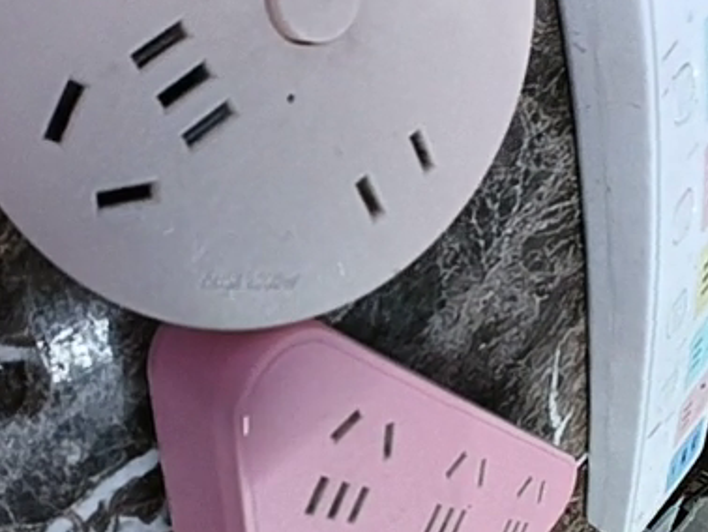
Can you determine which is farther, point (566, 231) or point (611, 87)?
point (566, 231)

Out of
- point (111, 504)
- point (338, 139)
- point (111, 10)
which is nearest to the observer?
point (111, 10)

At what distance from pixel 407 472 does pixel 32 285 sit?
3.29 inches

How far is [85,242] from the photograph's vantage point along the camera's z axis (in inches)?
2.97

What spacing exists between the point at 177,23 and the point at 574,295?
0.18 m

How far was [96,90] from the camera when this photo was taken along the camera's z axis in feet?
0.23

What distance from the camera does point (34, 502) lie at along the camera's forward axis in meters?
0.11

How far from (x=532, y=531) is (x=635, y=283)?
0.275 ft

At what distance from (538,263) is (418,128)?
0.10m

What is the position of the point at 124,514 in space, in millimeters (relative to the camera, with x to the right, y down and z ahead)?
(-50, 55, 129)

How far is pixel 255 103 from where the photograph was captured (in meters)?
0.08

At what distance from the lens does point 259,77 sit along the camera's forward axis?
8.3 centimetres

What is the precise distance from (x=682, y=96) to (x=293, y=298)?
12.8 centimetres

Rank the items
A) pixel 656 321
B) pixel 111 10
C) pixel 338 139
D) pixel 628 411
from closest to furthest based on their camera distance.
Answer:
pixel 111 10 → pixel 338 139 → pixel 656 321 → pixel 628 411

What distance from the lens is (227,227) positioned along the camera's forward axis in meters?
0.09

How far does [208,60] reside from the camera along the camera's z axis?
77 mm

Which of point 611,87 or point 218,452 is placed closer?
point 218,452

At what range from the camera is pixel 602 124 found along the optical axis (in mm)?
169

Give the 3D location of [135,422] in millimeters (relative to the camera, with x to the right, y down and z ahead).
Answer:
(-44, 32, 123)

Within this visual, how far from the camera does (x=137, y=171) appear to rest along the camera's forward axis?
7.7 centimetres

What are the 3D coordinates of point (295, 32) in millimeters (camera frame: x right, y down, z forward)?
(-8, -31, 82)

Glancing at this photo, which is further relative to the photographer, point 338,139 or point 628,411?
point 628,411

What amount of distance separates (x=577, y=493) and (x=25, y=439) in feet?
0.86
